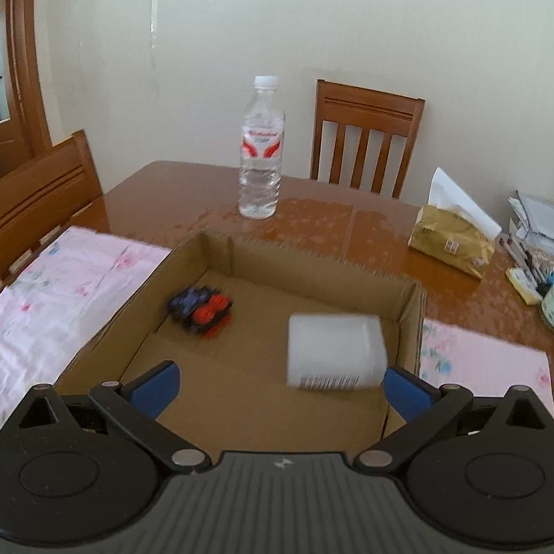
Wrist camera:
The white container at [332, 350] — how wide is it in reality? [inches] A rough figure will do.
3 in wide.
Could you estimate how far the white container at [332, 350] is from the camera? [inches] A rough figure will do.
Somewhere near 10 in.
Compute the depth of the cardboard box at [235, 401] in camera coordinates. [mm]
Close to 265 mm.
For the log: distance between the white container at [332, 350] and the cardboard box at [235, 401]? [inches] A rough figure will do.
About 4 in, straight-line.
